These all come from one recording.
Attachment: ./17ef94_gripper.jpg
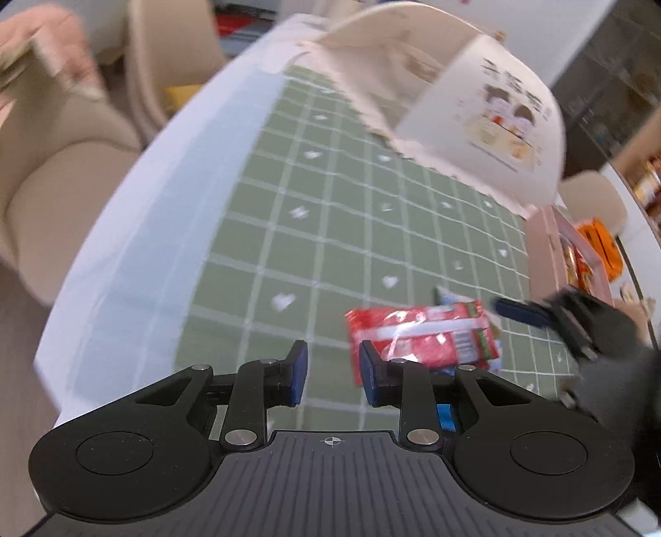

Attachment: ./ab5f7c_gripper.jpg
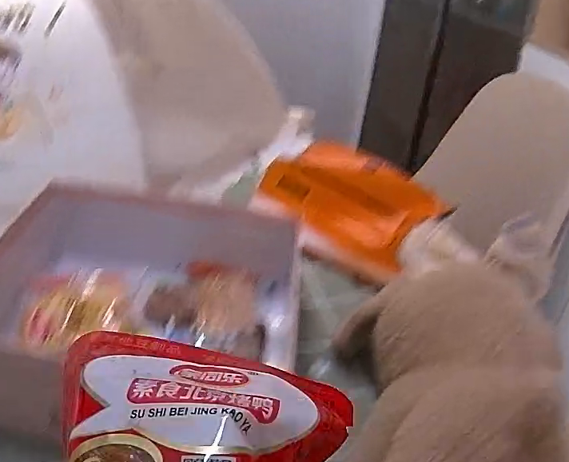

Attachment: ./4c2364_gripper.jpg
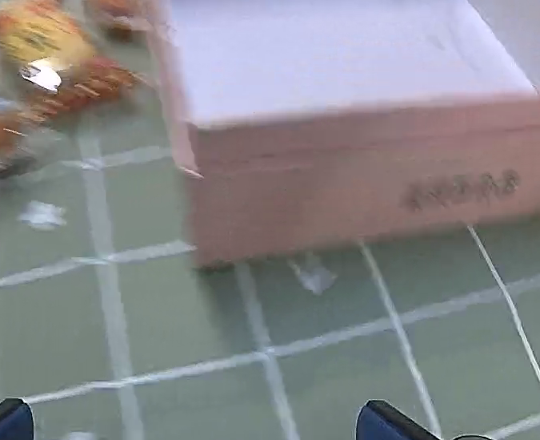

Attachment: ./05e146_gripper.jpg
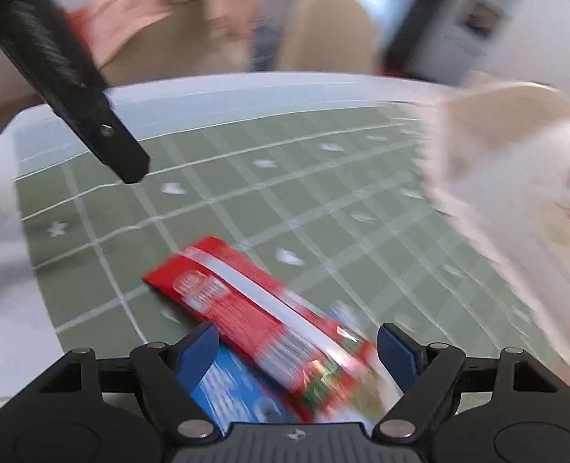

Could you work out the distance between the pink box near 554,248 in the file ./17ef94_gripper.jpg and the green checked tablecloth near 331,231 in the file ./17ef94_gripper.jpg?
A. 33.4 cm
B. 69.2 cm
A
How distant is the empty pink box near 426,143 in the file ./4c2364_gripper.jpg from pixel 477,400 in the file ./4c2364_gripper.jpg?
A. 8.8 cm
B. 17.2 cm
A
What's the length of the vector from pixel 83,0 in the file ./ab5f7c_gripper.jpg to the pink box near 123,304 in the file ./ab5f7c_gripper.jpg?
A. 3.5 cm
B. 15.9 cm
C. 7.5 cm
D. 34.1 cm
D
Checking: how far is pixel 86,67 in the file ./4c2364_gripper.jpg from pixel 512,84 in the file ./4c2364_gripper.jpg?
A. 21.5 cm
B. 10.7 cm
A
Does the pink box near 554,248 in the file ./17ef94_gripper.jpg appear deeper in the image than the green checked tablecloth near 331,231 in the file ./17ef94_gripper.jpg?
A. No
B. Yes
B
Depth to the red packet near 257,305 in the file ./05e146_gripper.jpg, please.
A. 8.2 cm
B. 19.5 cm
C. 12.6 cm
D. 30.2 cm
B
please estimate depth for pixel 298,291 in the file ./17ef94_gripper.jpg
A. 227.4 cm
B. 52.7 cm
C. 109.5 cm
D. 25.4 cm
D
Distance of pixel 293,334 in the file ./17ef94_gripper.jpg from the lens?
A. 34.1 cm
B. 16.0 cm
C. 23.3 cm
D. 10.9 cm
C
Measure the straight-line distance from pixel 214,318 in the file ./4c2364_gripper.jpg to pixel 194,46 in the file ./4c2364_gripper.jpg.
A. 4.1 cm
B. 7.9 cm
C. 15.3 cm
C
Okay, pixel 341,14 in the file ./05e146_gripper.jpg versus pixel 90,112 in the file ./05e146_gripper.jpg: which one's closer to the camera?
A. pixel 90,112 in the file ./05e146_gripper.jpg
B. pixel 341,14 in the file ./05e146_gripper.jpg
A
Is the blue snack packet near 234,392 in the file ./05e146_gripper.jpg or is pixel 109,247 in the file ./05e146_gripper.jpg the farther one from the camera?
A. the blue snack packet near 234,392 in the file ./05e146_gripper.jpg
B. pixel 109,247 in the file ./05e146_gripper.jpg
B
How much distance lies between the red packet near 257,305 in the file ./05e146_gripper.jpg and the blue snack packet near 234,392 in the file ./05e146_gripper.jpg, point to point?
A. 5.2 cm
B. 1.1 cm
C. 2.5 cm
A
